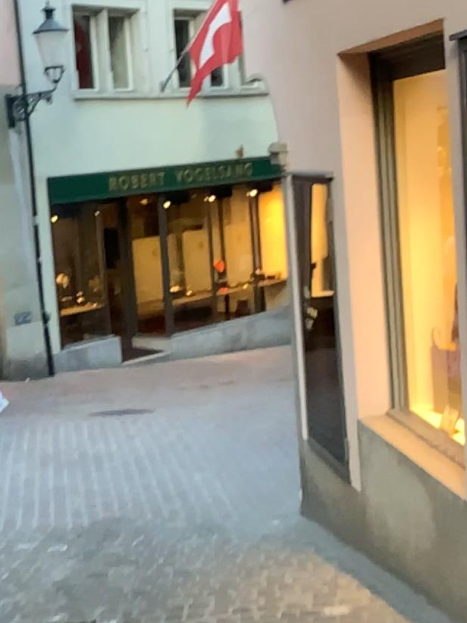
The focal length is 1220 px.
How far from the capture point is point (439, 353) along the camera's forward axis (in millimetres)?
4701

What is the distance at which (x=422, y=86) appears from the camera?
191 inches

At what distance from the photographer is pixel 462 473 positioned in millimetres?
4650

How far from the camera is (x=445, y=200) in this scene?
447 cm
